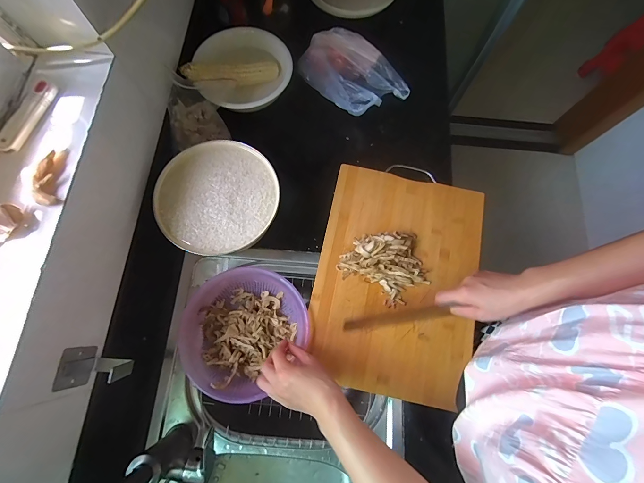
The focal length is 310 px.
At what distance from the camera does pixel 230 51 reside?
1.982ft

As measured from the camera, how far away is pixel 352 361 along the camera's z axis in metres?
0.51

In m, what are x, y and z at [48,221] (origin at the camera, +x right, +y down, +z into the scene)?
(-0.315, -0.023, 0.359)

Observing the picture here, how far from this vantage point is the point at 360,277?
552 millimetres

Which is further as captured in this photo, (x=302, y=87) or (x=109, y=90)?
(x=302, y=87)

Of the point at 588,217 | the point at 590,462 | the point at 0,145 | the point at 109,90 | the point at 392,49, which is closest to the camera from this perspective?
the point at 590,462

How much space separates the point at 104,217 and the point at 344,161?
43.8 centimetres

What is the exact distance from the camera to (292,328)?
1.871 ft

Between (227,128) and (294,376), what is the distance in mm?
473

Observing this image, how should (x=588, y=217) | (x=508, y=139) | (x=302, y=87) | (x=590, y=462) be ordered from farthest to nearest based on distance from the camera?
(x=508, y=139) → (x=588, y=217) → (x=302, y=87) → (x=590, y=462)

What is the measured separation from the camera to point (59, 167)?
1.210ft

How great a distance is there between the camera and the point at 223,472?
63.8cm

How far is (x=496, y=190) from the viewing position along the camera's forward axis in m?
1.28

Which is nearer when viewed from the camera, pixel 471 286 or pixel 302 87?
pixel 471 286

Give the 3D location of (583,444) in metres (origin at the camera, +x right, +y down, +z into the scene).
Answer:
(0.203, 0.157, 0.242)

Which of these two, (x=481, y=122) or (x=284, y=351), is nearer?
(x=284, y=351)

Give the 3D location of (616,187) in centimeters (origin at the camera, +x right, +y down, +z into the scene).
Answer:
(106.8, -19.7, 112.7)

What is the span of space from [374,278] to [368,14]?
2.170 ft

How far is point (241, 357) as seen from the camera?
542 millimetres

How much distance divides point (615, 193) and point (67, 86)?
1.58 metres

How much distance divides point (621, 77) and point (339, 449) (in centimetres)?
165.4

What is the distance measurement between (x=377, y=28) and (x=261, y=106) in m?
0.41

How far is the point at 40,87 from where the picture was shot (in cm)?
38.9
